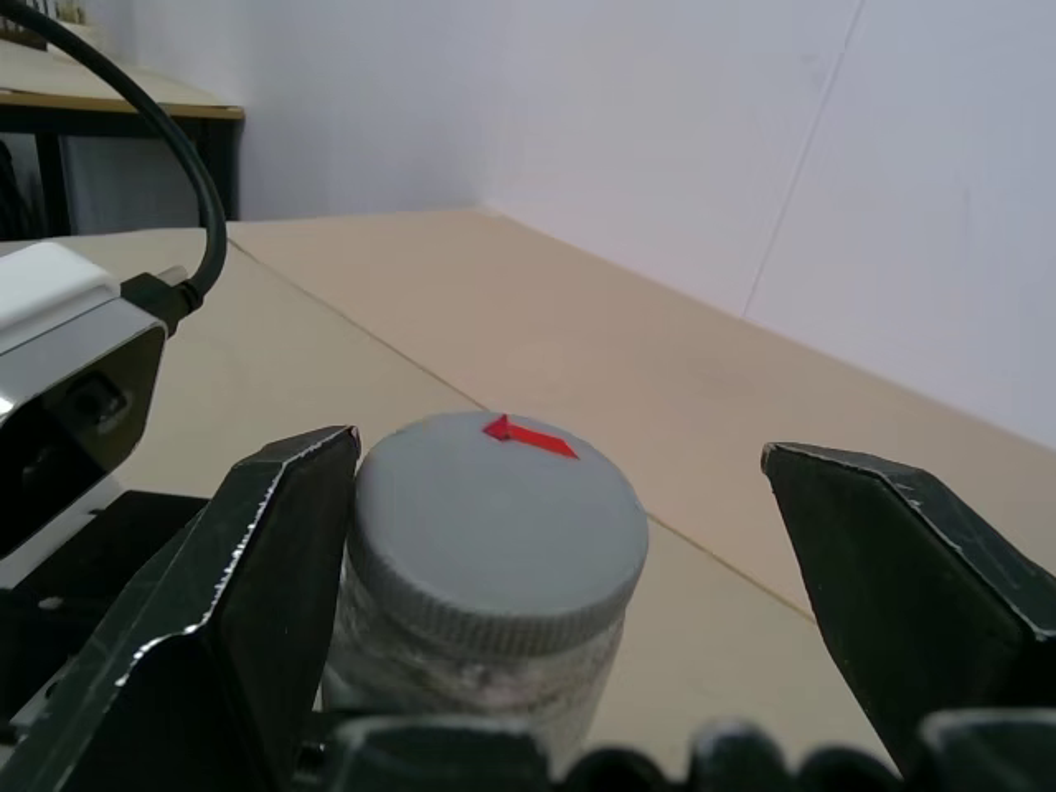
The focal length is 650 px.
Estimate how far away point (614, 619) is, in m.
0.093
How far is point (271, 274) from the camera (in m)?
0.577
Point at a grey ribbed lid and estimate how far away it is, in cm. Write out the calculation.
Position in the image: (504, 548)
Endpoints: (357, 515), (646, 554)
Span in the image = √((646 − 357)² + (554 − 515)²) = 292 px
Actual span ≈ 4.2 cm
Depth = focal length × actual span / span in the image = 650 × 4.2 / 292 = 9.3 cm
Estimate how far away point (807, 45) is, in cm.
64.8
